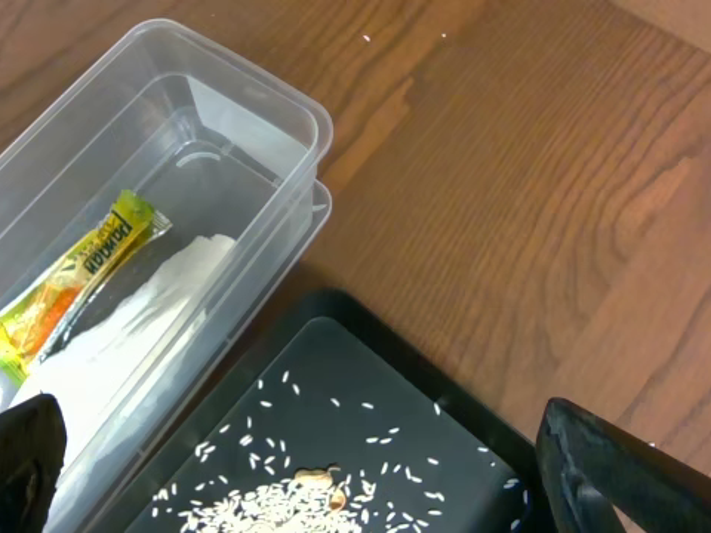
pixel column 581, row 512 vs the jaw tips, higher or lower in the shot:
lower
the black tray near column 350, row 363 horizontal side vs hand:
right
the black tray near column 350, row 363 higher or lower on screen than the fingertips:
higher
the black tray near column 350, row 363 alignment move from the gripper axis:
right by 33 mm, down by 110 mm
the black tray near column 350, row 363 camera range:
300 mm
